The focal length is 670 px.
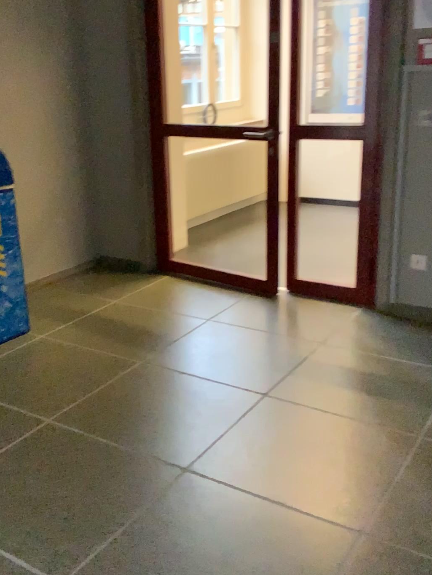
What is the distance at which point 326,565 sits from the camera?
2081 millimetres

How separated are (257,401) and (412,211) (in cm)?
154

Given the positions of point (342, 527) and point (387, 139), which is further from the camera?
point (387, 139)

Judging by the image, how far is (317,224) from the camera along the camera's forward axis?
471cm

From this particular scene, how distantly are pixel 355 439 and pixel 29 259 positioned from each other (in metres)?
2.70

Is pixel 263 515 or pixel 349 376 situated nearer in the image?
pixel 263 515

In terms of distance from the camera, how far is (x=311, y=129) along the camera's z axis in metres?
4.11

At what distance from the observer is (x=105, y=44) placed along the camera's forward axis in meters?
4.62

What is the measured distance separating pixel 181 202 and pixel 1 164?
164cm

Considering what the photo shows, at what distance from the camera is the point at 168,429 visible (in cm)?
284

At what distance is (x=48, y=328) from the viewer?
3.92 meters

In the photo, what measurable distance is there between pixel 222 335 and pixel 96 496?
154cm

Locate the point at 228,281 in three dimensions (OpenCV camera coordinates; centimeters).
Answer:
(9, -4, 462)

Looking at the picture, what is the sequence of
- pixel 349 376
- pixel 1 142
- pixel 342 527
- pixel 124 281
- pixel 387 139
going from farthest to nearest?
pixel 124 281 → pixel 1 142 → pixel 387 139 → pixel 349 376 → pixel 342 527

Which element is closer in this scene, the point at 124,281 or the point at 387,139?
the point at 387,139

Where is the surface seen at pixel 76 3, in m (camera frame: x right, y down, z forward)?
(-0.97, -1.98, 4.54)

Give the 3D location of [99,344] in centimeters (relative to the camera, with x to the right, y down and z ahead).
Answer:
(-65, 32, 370)

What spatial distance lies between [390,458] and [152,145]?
288cm

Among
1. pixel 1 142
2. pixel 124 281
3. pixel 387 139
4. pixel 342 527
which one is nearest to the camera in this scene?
pixel 342 527

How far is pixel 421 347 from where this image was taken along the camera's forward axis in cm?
360

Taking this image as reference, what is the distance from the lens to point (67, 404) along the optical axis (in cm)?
306

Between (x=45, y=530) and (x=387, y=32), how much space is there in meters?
3.00

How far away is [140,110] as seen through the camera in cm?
464
